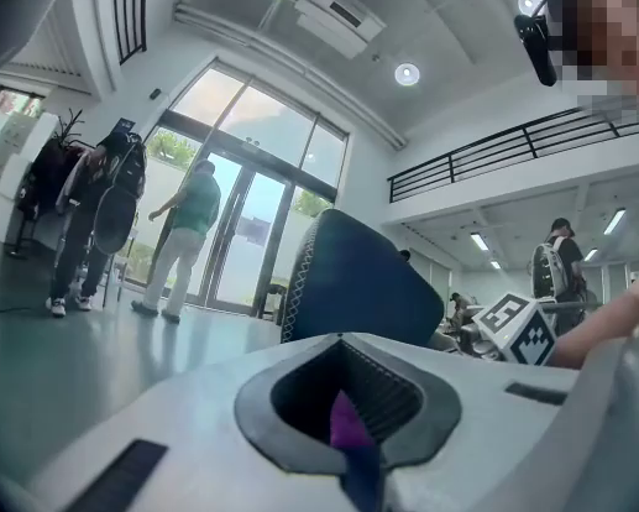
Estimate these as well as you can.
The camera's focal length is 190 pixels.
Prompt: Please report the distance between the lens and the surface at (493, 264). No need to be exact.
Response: Maybe 15 feet.

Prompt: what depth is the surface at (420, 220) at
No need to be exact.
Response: About 13 feet from the camera.

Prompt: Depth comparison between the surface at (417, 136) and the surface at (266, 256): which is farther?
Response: The surface at (417, 136) is more distant.

